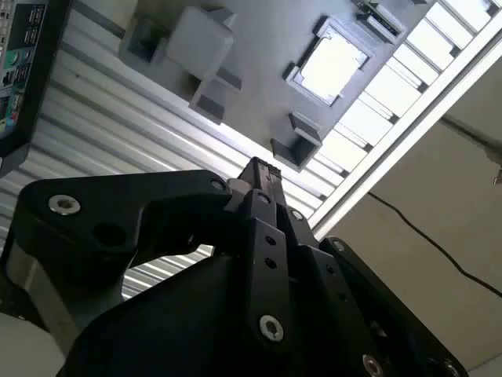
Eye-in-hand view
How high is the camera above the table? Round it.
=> 31 centimetres.
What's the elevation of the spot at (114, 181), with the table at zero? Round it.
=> 24 centimetres.
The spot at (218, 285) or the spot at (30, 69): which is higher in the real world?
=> The spot at (218, 285).
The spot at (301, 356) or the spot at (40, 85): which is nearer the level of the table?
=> The spot at (40, 85).
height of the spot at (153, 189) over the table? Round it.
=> 24 centimetres.
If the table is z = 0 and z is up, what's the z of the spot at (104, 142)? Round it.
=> 0 centimetres.
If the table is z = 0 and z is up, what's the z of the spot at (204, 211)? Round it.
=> 23 centimetres.
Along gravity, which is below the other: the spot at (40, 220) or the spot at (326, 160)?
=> The spot at (326, 160).
